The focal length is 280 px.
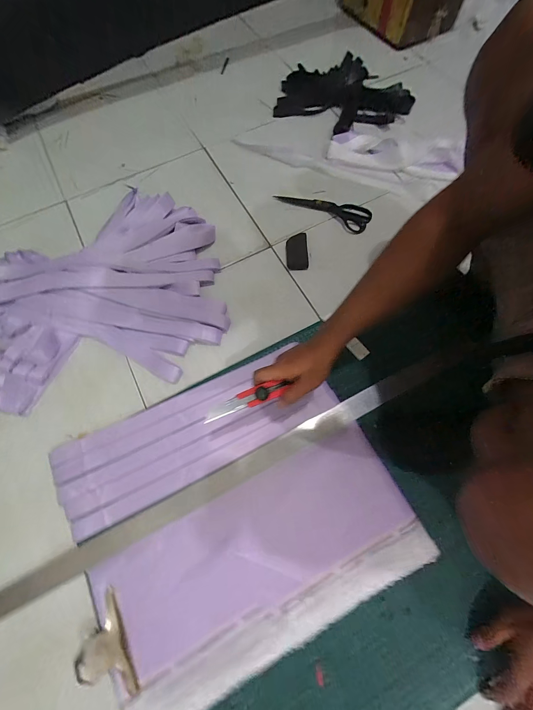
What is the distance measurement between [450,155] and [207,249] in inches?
26.66

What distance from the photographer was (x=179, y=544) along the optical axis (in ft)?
1.472

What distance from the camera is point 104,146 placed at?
3.086ft

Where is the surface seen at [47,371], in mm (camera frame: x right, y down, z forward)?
(-430, 33, 548)

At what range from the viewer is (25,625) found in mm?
422

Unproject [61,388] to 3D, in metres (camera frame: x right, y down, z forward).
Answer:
(-0.399, 0.066, 0.543)

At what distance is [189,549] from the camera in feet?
1.461

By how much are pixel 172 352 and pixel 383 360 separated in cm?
41.7

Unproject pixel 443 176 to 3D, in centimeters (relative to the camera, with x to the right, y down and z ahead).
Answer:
(46.1, -46.5, 72.7)

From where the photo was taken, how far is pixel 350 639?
0.413 metres

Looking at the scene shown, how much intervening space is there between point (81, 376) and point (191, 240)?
372mm

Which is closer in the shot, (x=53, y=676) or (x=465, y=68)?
(x=53, y=676)

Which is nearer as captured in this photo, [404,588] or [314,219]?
[404,588]

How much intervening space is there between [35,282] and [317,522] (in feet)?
2.273

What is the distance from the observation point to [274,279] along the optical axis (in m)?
0.633

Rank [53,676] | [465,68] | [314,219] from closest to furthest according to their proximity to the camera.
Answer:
[53,676]
[314,219]
[465,68]

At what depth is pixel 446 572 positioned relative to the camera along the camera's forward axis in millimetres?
433

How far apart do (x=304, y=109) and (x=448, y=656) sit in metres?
1.224

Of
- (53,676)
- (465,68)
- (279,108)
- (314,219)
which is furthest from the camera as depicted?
(465,68)

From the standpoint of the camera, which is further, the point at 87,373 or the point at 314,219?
the point at 314,219

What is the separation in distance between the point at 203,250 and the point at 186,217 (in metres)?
0.084

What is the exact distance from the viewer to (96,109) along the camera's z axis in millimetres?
840

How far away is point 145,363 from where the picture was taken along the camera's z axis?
564 millimetres
